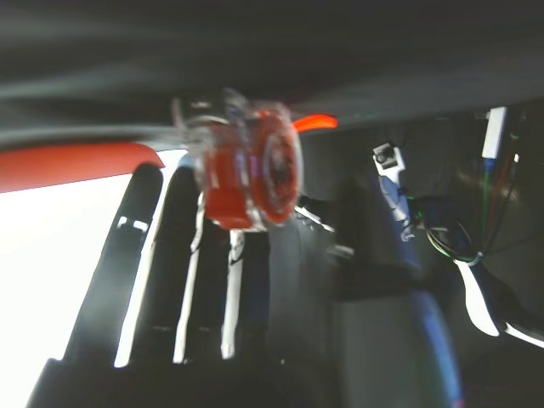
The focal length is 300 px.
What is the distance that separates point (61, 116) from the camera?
63mm

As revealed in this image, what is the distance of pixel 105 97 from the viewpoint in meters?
0.058

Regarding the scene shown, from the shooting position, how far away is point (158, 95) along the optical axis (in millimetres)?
63

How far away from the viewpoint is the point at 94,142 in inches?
4.80

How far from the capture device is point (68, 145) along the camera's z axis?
115 millimetres

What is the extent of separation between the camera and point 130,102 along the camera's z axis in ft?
0.209

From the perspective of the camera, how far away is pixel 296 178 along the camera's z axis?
0.101 m
